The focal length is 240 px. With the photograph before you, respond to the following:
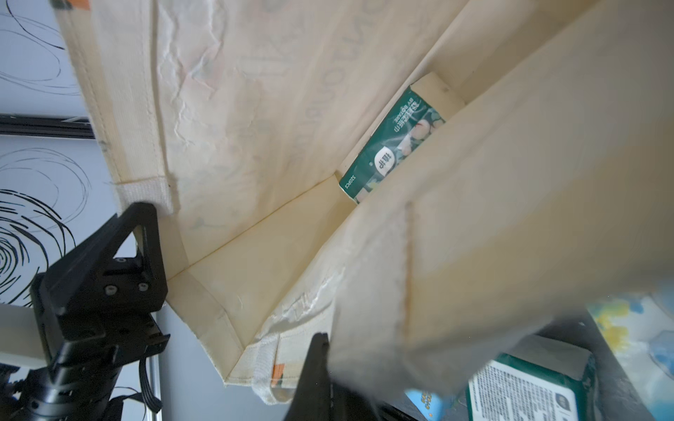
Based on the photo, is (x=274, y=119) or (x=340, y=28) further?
(x=274, y=119)

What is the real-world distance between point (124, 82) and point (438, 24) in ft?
0.828

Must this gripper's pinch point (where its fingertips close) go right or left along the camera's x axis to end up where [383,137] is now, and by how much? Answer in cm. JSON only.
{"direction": "right", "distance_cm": 5.6}

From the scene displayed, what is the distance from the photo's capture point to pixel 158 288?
0.201 m

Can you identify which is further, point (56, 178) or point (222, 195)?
point (56, 178)

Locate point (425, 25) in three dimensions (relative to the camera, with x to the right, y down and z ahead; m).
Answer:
(0.087, -0.157, 0.214)

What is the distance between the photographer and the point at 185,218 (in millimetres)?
211

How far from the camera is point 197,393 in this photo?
2.112ft

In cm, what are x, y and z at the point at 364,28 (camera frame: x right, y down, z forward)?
(2.7, -13.3, 18.4)

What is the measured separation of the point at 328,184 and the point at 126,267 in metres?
0.240

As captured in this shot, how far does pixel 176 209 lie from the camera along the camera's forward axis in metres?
0.200

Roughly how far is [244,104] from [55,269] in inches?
6.77

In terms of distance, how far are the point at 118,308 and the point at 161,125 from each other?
0.135 meters

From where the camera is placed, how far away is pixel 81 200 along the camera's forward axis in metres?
0.620

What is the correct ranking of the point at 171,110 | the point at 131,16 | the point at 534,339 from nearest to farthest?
the point at 131,16 → the point at 171,110 → the point at 534,339

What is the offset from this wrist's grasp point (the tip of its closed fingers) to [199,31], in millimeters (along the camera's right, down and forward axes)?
(-68, -137, 27)

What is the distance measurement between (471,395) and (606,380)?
0.104 m

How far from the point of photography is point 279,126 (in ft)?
0.692

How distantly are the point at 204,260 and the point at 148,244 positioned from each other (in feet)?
0.217

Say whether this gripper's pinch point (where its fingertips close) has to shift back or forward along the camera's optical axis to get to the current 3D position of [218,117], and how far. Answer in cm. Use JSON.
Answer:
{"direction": "forward", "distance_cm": 7.1}

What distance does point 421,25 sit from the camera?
0.213 m

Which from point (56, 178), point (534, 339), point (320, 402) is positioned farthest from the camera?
point (56, 178)

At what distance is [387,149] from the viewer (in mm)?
248

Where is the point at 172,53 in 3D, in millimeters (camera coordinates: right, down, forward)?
(-83, -77, 123)

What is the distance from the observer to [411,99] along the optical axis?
219mm

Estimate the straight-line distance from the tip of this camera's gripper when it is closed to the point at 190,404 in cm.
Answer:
78.5
